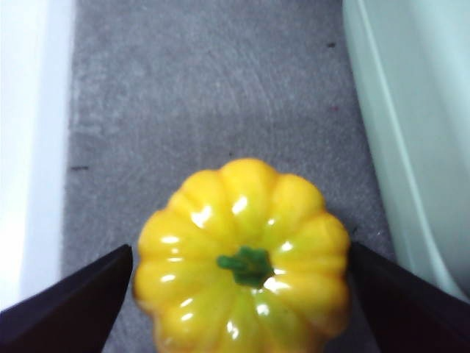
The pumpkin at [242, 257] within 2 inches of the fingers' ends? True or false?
True.
